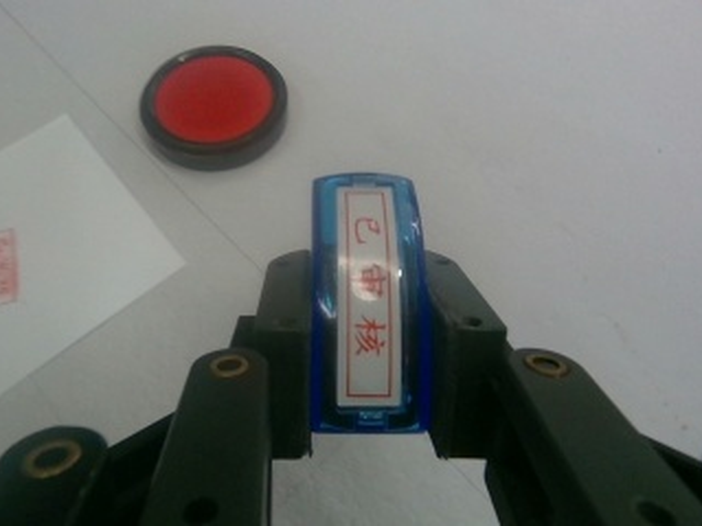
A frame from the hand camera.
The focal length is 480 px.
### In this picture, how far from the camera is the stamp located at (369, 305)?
About 0.089 meters.

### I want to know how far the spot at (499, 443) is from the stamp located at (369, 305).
About 0.031 meters.

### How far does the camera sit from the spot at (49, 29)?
About 0.249 meters.

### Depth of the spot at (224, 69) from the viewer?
About 0.227 meters.

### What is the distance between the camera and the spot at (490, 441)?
About 0.079 meters.

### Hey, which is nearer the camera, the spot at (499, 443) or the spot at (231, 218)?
The spot at (499, 443).

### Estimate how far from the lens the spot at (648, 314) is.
About 0.198 meters.

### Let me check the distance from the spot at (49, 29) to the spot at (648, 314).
About 0.325 meters.

